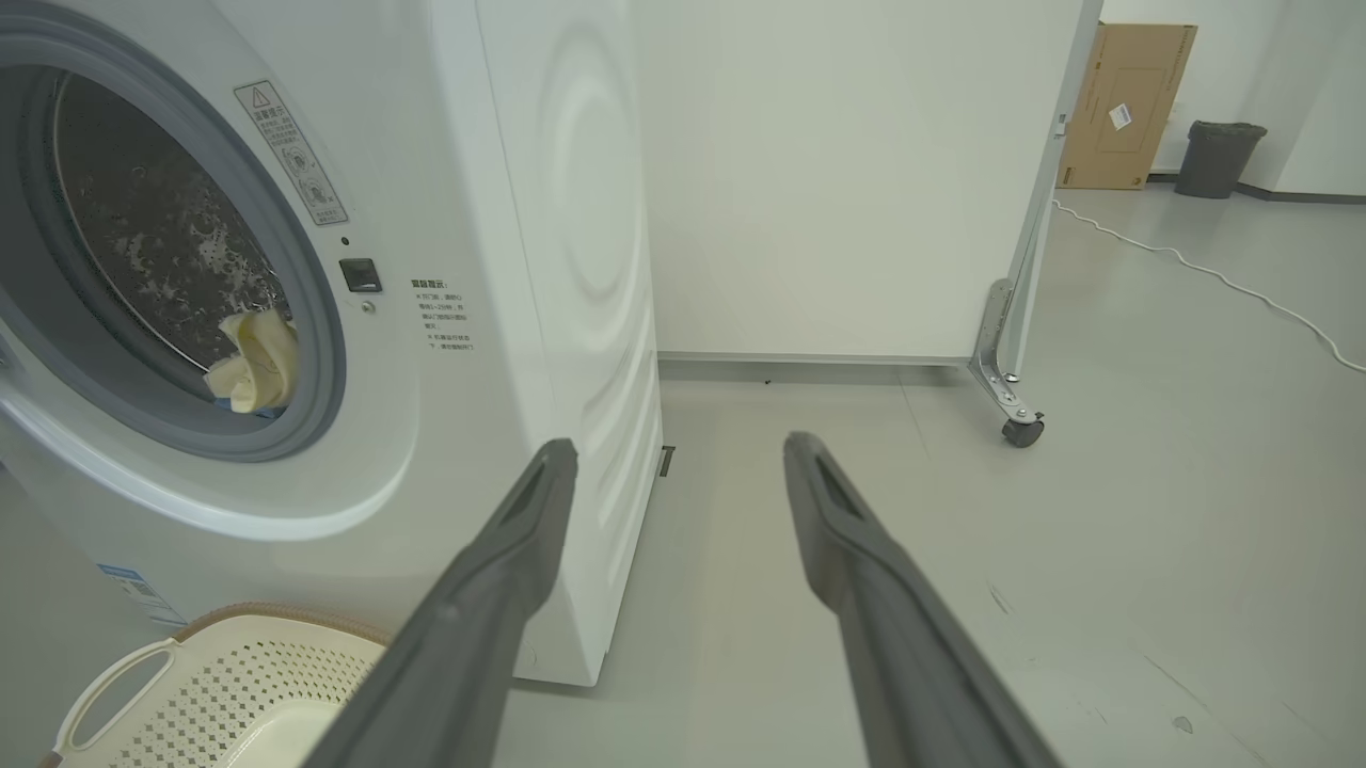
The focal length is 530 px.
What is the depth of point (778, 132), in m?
0.82
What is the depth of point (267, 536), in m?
0.48
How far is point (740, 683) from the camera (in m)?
0.56
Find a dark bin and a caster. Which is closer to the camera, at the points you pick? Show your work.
Dark bin: pixel (1217, 159), depth ≈ 227.3 cm
Caster: pixel (1017, 431), depth ≈ 86.8 cm
Depths: 86.8 < 227.3
Closer: caster
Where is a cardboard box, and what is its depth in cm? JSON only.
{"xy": [1121, 107], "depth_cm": 211.9}
